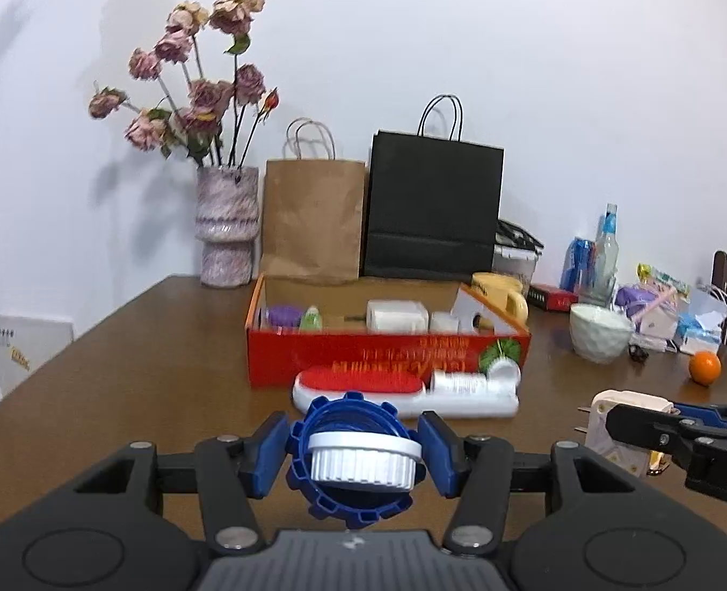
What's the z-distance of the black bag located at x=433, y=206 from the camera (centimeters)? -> 74.3 cm
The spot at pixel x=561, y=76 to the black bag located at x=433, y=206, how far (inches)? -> 19.3 in
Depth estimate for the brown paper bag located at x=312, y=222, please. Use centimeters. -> 78.4 cm
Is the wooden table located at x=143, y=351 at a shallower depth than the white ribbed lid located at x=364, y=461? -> no
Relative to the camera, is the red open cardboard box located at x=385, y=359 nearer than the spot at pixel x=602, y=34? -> yes
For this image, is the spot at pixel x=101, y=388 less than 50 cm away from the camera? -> yes
